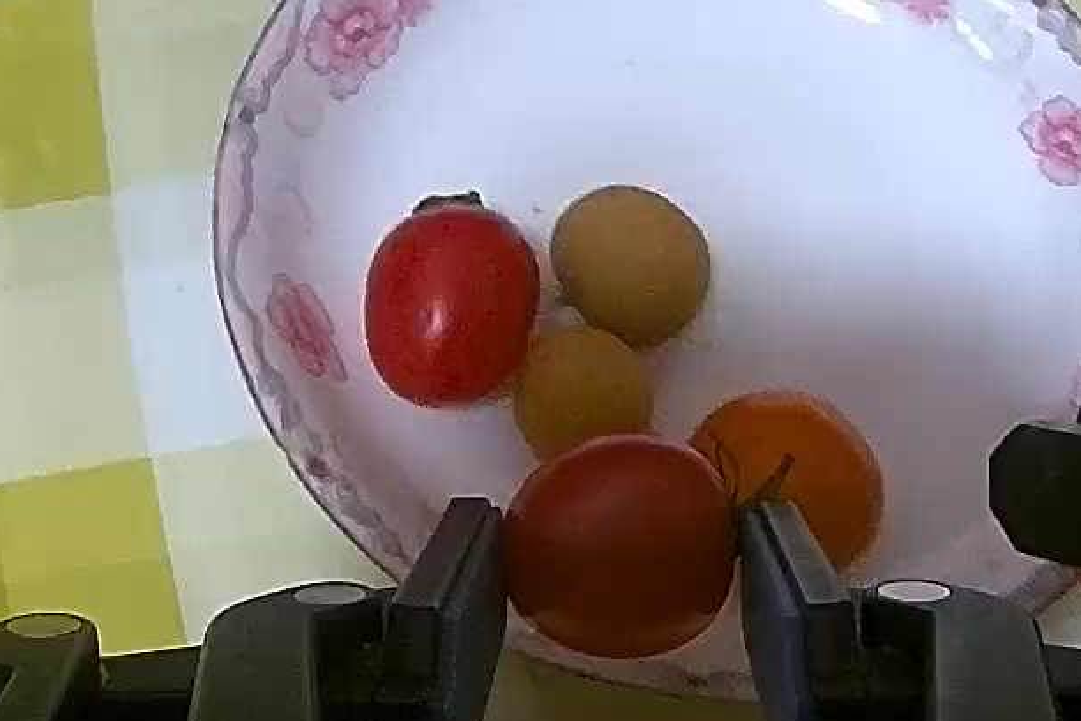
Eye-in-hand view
1. Work out how far the darker red tomato @ [458, 276] is from the white bowl @ [928, 189]. I need it in mm.
107
2. the depth at the darker red tomato @ [458, 276]? I need it in mm.
218
3. Could you tell me the width of the darker red tomato @ [458, 276]? I need it in mm.
29
